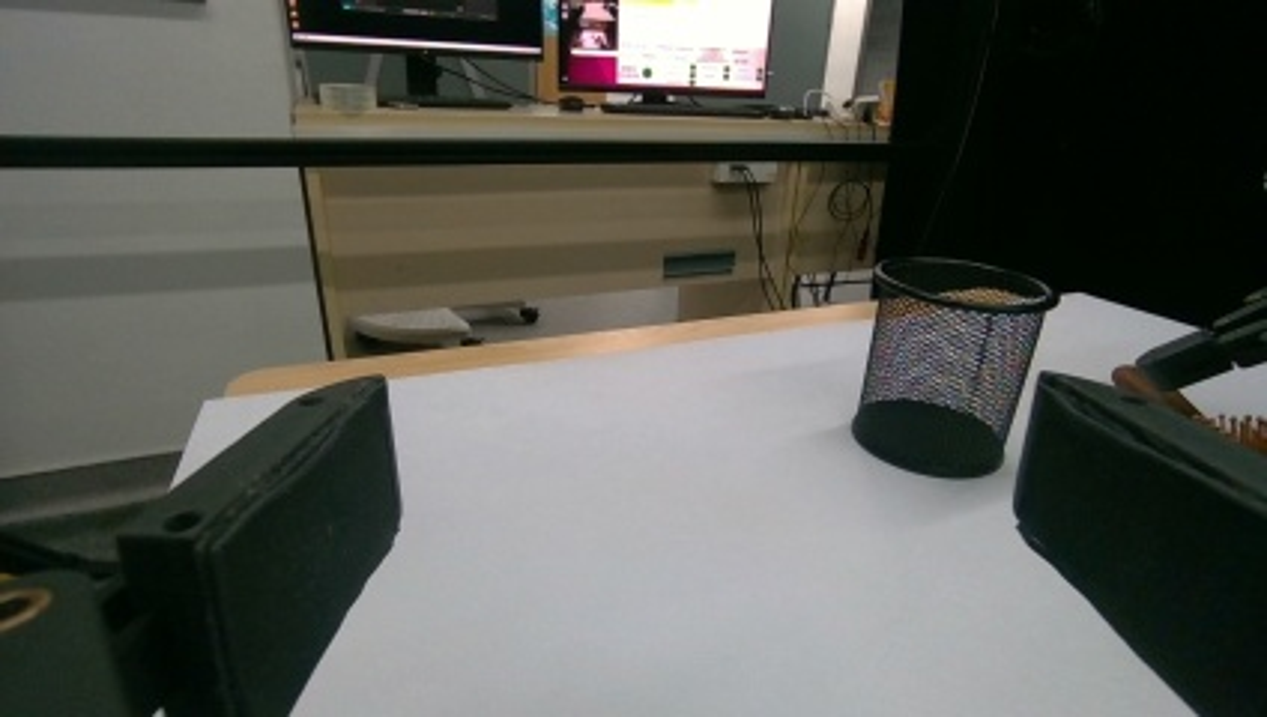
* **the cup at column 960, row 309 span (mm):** 123
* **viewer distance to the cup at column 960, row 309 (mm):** 306
